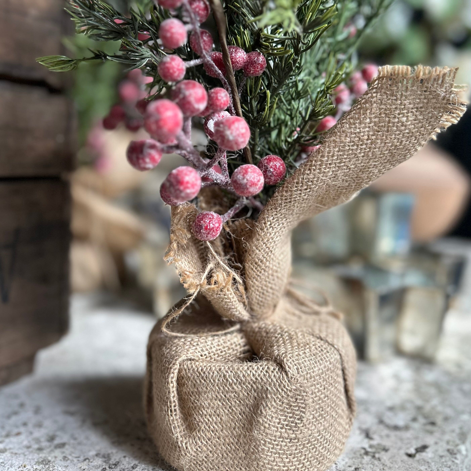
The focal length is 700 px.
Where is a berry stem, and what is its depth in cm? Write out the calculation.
Location: (189, 151)
Edges: (177, 134), (201, 168)
Size in the image = sqrt((201 - 177)^2 + (168 - 134)^2) = 42 px
Real size ≈ 1.7 cm
Distance from the camera = focal length * real size / size in the image = 700 * 1.7 / 42 = 28.3 cm
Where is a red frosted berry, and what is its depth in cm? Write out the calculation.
Location: (163, 120)
Edges: (159, 100), (167, 142)
Size in the image = sqrt((167 - 159)^2 + (142 - 100)^2) = 43 px
Real size ≈ 1.6 cm
Distance from the camera = focal length * real size / size in the image = 700 * 1.6 / 43 = 26.0 cm
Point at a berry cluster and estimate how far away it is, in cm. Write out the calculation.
Location: (342, 103)
Edges: (295, 162), (373, 63)
Size in the image = sqrt((373 - 295)^2 + (162 - 63)^2) = 126 px
Real size ≈ 6.4 cm
Distance from the camera = focal length * real size / size in the image = 700 * 6.4 / 126 = 35.6 cm
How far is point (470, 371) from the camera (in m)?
0.459
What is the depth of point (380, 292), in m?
0.477
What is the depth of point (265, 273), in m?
0.329
